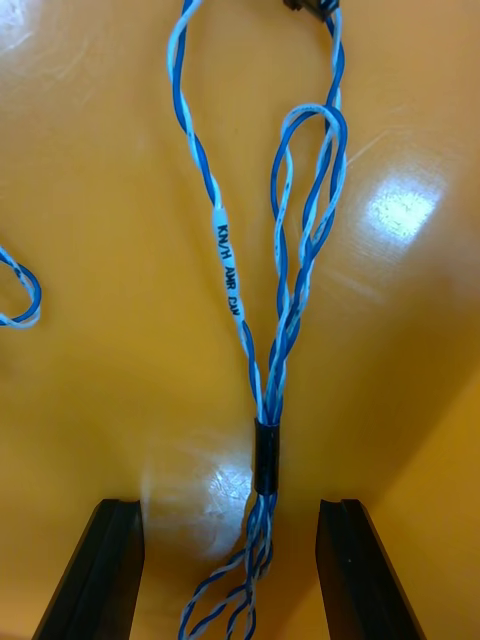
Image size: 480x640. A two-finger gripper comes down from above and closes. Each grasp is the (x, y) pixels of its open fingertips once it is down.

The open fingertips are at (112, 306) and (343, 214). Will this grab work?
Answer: Yes

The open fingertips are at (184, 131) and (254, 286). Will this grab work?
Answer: No

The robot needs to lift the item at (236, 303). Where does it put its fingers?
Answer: [[162, 269], [289, 248]]

